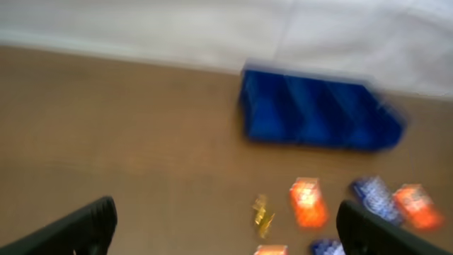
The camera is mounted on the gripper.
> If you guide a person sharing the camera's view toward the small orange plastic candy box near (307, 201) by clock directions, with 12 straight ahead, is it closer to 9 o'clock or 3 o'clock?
3 o'clock.
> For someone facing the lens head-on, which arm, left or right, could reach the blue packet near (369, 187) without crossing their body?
Left.
